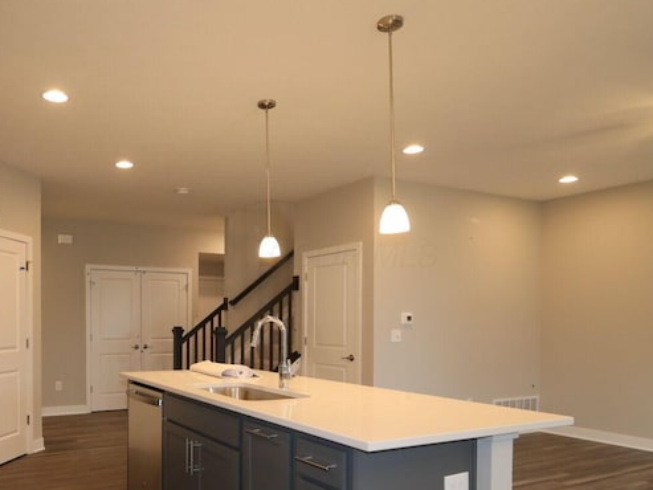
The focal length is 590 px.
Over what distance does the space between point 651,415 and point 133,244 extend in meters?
7.18

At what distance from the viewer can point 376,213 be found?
225 inches

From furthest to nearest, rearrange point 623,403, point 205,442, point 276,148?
point 623,403
point 276,148
point 205,442

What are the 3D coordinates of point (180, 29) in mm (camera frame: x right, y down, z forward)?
(-683, -1012, 2804)

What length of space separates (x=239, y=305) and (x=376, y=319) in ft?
9.32

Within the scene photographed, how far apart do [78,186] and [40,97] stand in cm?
278

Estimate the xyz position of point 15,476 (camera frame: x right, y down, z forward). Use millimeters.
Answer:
(-2618, 1948, 5027)

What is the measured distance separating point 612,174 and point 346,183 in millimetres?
2637

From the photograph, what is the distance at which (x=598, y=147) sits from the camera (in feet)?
15.5

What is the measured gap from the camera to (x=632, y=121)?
13.3 ft

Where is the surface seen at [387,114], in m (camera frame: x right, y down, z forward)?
(0.42, -0.89, 4.00)

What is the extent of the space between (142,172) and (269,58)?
302 centimetres

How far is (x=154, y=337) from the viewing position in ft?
29.6

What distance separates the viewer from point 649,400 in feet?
18.7

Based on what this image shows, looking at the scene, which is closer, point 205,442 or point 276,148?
point 205,442

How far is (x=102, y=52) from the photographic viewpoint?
306 centimetres

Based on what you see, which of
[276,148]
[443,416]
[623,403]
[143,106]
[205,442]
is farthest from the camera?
[623,403]

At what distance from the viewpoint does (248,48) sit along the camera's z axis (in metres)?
3.01

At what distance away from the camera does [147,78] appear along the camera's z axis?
134 inches

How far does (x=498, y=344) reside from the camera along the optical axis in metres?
6.53

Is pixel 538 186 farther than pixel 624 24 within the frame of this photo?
Yes

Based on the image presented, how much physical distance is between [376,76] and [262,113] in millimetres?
974

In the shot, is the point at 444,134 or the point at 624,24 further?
the point at 444,134
